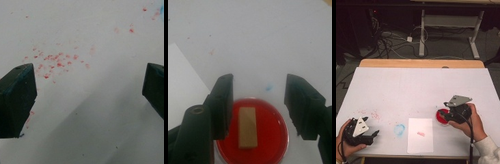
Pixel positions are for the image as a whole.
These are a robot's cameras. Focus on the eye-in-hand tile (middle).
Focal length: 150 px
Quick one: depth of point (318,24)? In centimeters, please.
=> Maybe 29.5 centimeters.
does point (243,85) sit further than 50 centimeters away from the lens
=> no
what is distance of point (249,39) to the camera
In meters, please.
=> Its depth is about 0.239 meters.
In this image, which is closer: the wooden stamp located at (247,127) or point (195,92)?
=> Looks like the wooden stamp located at (247,127).
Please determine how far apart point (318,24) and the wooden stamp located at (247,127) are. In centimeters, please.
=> I'd say 26.3 centimeters.
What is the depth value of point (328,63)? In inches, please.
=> Around 9.6 inches.
